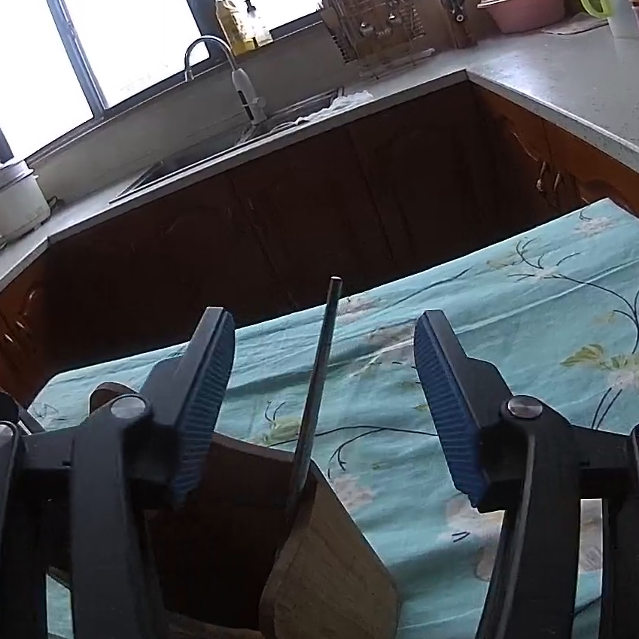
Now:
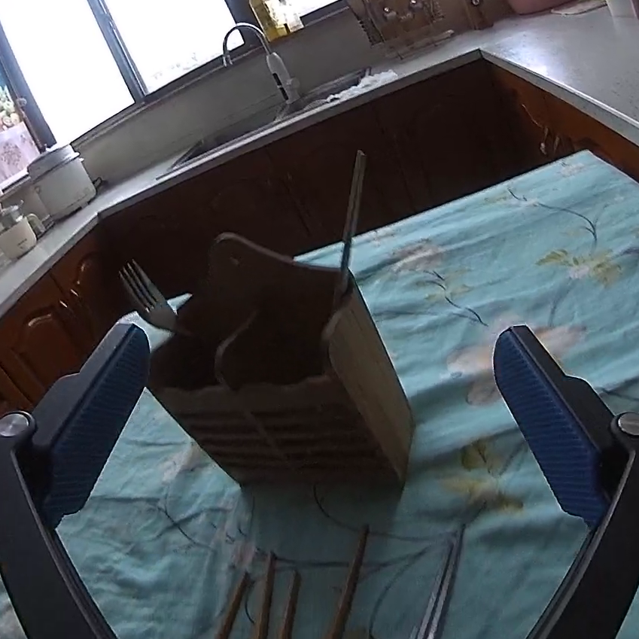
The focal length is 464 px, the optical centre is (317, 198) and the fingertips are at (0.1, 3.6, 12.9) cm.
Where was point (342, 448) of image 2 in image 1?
out of view
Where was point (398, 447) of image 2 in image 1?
out of view
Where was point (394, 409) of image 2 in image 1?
[371, 609]
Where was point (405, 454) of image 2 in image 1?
out of view
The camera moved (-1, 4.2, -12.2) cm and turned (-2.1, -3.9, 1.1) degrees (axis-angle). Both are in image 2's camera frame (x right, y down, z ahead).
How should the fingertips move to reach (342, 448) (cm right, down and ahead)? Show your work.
Same point in image 1: out of view, so can't triangulate
Depth ≈ 24.6 cm
Right of the camera ≈ 1.5 cm
Down from the camera ≈ 14.8 cm
Offset = (right, down, depth) − fingertips = (1.5, 14.8, 24.6) − (0.1, 3.6, 12.9) = (1.4, 11.2, 11.7) cm
Between the fingers? no
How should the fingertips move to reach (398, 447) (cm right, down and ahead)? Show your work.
Same point in image 1: out of view, so can't triangulate
Depth ≈ 25.9 cm
Right of the camera ≈ 5.1 cm
Down from the camera ≈ 15.7 cm
Offset = (right, down, depth) − fingertips = (5.1, 15.7, 25.9) − (0.1, 3.6, 12.9) = (5.0, 12.1, 13.0) cm
Between the fingers? no
